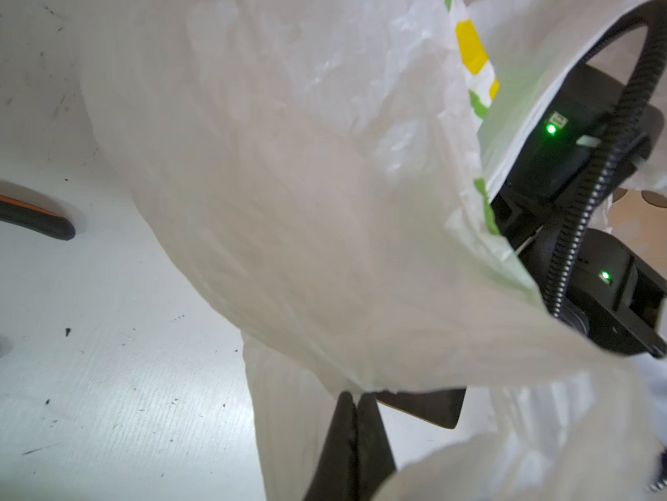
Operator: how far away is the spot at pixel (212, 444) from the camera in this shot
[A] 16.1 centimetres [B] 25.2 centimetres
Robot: [B]
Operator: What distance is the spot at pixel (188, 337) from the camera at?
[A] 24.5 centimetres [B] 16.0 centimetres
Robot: [A]
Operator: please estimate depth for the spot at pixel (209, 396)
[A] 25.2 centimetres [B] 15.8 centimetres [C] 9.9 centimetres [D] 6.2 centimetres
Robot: [A]
